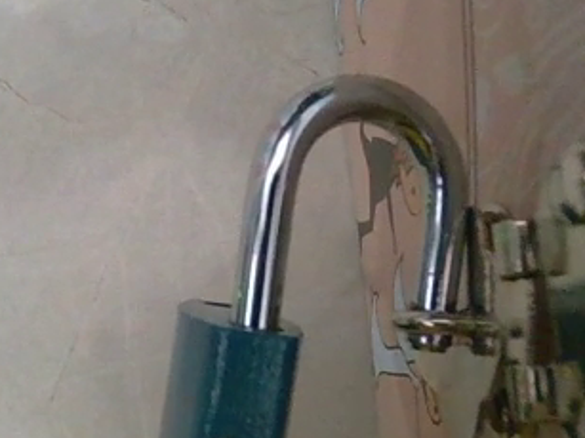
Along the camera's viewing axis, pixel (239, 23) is 13 cm out.
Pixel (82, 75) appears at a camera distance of 13 cm.
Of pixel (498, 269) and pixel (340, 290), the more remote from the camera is pixel (340, 290).
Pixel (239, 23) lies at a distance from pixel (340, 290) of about 5 cm.
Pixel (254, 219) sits 7 cm from the camera.
